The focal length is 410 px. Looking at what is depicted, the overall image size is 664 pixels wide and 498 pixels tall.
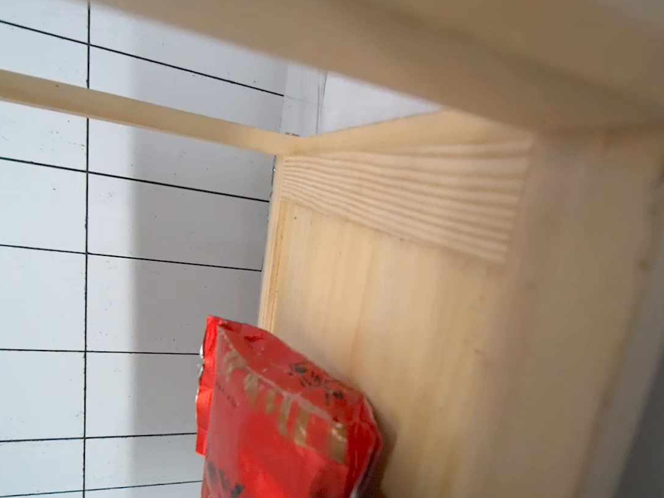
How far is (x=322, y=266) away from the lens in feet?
0.48

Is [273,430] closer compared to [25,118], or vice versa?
[273,430]

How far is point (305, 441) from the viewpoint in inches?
3.40

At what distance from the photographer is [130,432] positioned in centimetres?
35.8

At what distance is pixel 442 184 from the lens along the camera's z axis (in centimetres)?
8.3

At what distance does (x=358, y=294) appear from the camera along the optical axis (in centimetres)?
11.6

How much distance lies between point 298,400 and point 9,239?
31.5 centimetres

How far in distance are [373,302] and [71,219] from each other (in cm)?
29.7

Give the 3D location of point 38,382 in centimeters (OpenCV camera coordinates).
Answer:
(-24.2, 10.4, 32.8)

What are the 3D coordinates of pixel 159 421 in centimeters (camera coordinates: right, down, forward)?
(-16.0, 15.1, 36.5)

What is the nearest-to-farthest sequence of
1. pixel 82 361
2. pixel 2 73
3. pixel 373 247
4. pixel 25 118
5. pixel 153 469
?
pixel 373 247 < pixel 2 73 < pixel 25 118 < pixel 82 361 < pixel 153 469

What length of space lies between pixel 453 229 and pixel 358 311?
1.74 inches

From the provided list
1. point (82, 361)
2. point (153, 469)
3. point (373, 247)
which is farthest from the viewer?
point (153, 469)

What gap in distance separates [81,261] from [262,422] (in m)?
0.29

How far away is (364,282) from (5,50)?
0.32 meters

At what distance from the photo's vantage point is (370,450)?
0.278ft

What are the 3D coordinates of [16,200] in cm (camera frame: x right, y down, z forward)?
(-22.9, -3.1, 30.2)

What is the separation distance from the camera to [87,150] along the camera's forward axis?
0.31m

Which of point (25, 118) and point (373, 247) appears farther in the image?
point (25, 118)

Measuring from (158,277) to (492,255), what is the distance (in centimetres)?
32.5

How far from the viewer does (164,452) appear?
0.37 meters

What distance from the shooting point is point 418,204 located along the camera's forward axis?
0.09m

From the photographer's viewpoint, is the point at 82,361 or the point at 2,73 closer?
the point at 2,73
